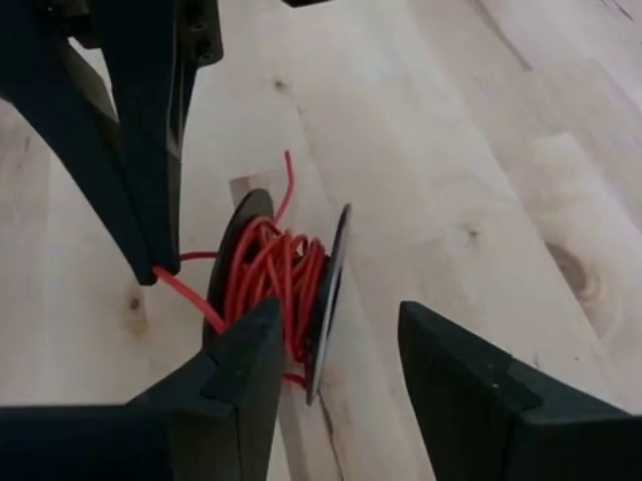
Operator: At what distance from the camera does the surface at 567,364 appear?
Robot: 6.8in
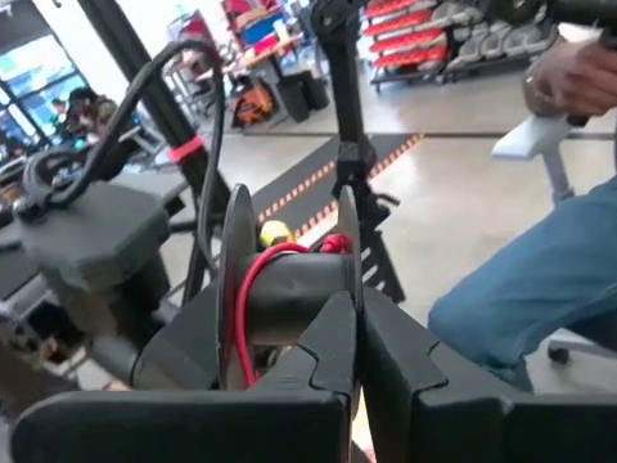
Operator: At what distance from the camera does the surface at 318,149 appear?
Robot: 143.8in
